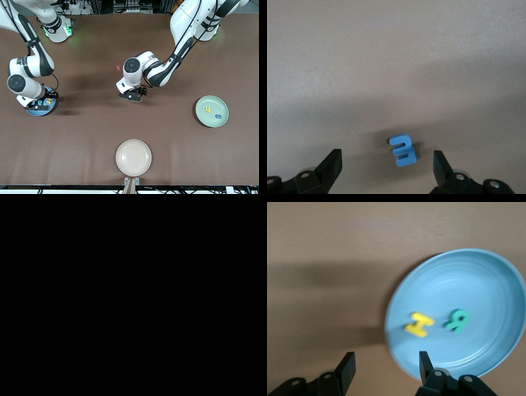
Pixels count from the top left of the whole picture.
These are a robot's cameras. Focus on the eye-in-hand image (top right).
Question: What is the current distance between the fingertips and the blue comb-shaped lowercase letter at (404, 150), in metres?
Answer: 0.024

